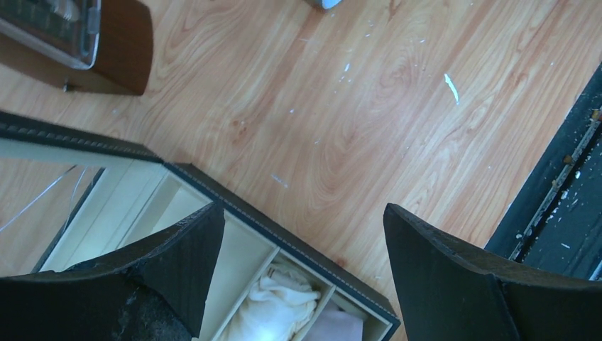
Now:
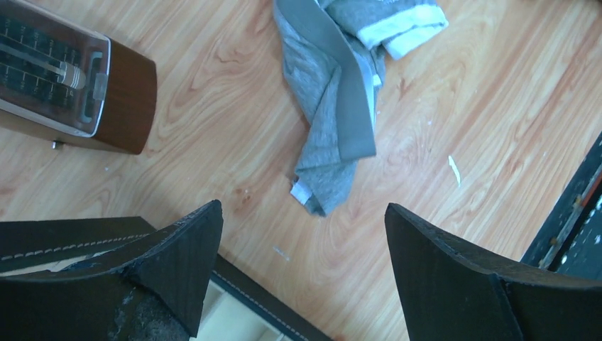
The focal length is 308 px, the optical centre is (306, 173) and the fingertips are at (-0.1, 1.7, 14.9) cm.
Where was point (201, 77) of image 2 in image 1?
[193, 16]
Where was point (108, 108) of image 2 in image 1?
[105, 43]
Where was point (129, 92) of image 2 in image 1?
[125, 31]
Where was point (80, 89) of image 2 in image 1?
[75, 22]
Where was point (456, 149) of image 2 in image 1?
[452, 66]
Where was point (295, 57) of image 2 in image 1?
out of view
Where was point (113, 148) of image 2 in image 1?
[116, 88]
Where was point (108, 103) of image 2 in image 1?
[104, 37]
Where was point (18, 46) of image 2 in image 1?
out of view
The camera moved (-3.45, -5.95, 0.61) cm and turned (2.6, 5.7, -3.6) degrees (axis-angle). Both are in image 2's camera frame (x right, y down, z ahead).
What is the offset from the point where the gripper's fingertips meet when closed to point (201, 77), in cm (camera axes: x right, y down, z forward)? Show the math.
Same point in image 1: (193, 16)
Lens distortion: small
With the camera's turn undone = (193, 16) rotated by (-2.6, -5.7, 3.6) degrees = (170, 19)
Shift in y = 19 - 77 = -58 px
Pixels from centre = 19 - 173 = -154 px
Depth = (focal length · move down - pixels from centre · move ahead) / shift = (308 · (-5.95) - (-154) · 0.61) / (-58) = (-1832.6 - (-93.94)) / (-58) = -1738.66 / (-58) = 30.0 cm
Right of the camera ≈ -10.3 cm
Down from the camera ≈ -9.5 cm
Offset = (right, down, depth) - fingertips = (-10.3, -9.5, 30.0) - (-0.1, 1.7, 14.9) = (-10.2, -11.2, 15.1) cm
Would closing now pinch that exact spot? no
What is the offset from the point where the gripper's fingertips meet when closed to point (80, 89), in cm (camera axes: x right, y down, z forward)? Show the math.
Same point in image 1: (75, 22)
Lens distortion: small
With the camera's turn undone = (75, 22) rotated by (-2.6, -5.7, 3.6) degrees = (40, 11)
Shift in y = 11 - 89 = -78 px
Pixels from centre = 11 - 173 = -162 px
Depth = (focal length · move down - pixels from centre · move ahead) / shift = (308 · (-5.95) - (-162) · 0.61) / (-78) = (-1832.6 - (-98.82)) / (-78) = -1733.78 / (-78) = 22.2 cm
Right of the camera ≈ -16.5 cm
Down from the camera ≈ -6.1 cm
Offset = (right, down, depth) - fingertips = (-16.5, -6.1, 22.2) - (-0.1, 1.7, 14.9) = (-16.4, -7.8, 7.3) cm
Would closing now pinch that exact spot? no
